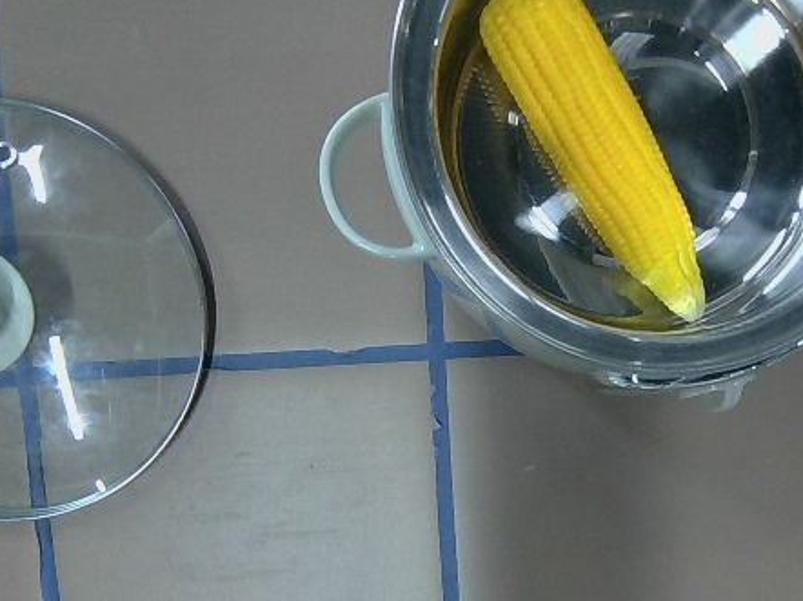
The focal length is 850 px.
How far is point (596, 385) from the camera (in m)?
0.508
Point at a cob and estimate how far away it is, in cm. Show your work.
Pixel: (544, 40)
Edge pixels: (560, 174), (649, 126)
Apparent size = √((649 - 560)² + (174 - 126)²) = 101 px
True size ≈ 4.8 cm
Depth = focal length · true size / apparent size = 850 · 4.8 / 101 = 40.4 cm
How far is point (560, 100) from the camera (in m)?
0.401
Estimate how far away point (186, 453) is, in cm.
50.4
